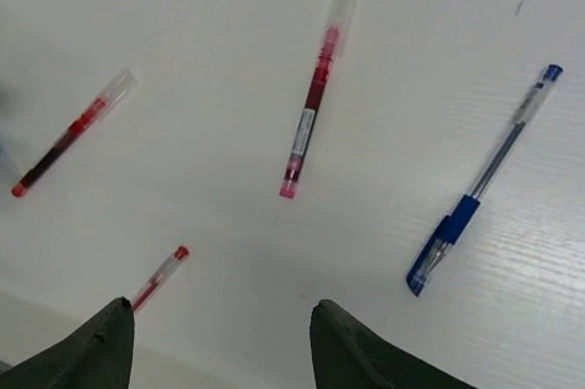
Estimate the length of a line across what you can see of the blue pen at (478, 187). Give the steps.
Actual span ≈ 14.8 cm
Edge pixels: (410, 288), (560, 67)
Span in the image = sqrt((560 - 410)^2 + (288 - 67)^2) = 267 px
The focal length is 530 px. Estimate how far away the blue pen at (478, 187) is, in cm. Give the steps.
Depth = focal length * actual span / span in the image = 530 * 14.8 / 267 = 29.4 cm
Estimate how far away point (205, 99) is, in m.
0.372
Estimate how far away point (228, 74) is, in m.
0.365
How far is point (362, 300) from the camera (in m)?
0.330
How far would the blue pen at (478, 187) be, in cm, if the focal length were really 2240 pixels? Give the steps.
Depth = focal length * actual span / span in the image = 2240 * 14.8 / 267 = 124.2 cm
